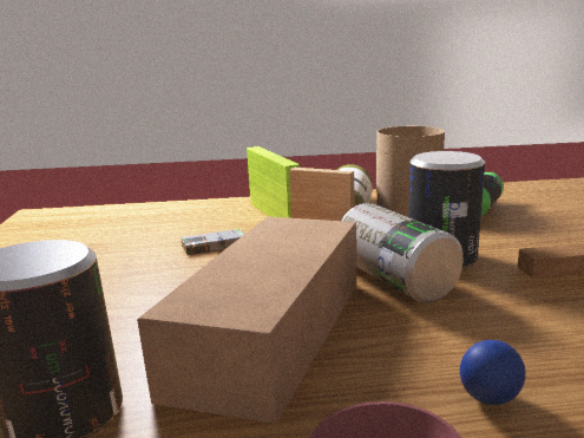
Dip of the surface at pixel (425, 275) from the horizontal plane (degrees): 90
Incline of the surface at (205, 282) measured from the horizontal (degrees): 0
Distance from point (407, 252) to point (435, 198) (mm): 91
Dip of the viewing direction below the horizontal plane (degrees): 17
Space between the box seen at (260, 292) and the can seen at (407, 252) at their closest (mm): 4
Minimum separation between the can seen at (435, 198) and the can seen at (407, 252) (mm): 6
